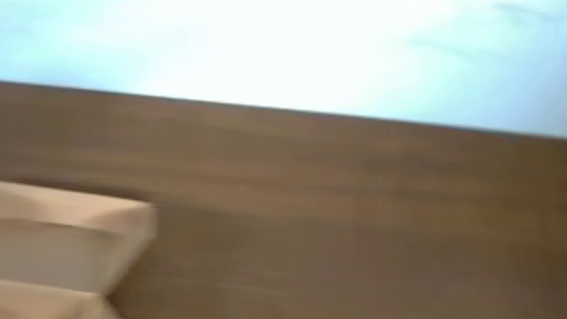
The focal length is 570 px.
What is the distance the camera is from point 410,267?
611mm

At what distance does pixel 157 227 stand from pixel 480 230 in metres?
0.365

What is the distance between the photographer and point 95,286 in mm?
503

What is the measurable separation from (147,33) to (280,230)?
26.4cm

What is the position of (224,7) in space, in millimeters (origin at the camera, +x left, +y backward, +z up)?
(61, -600, 155)

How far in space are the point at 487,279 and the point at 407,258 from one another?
8.9cm

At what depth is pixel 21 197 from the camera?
0.618 metres

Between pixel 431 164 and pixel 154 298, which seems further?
pixel 431 164

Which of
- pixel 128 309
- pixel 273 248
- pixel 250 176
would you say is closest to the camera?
pixel 128 309

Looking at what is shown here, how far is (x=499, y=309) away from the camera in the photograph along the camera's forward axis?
0.587 m

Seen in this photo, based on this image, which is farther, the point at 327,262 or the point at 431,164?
the point at 431,164

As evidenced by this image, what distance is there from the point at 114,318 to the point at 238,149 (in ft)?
0.833

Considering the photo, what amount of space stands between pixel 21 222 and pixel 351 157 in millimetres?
386

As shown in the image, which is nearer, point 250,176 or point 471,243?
point 471,243

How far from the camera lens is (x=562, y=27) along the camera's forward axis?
22.37 inches

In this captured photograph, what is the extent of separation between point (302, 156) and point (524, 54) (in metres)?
0.267

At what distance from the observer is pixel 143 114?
0.718 meters

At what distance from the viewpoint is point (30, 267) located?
53.5 centimetres

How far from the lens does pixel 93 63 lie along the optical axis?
69.8 centimetres

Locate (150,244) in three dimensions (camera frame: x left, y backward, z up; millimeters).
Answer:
(147, -623, -95)

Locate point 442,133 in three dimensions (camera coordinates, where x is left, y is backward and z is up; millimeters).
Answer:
(-198, -712, 31)

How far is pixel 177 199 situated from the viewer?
2.144ft

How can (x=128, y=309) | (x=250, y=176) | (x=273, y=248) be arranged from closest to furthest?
(x=128, y=309)
(x=273, y=248)
(x=250, y=176)
